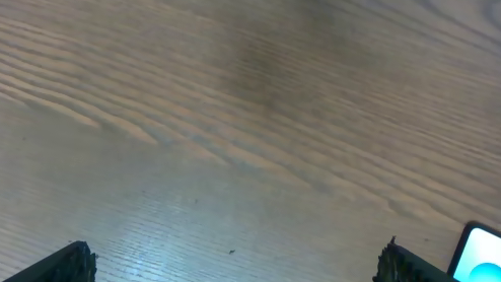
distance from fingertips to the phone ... 14 inches
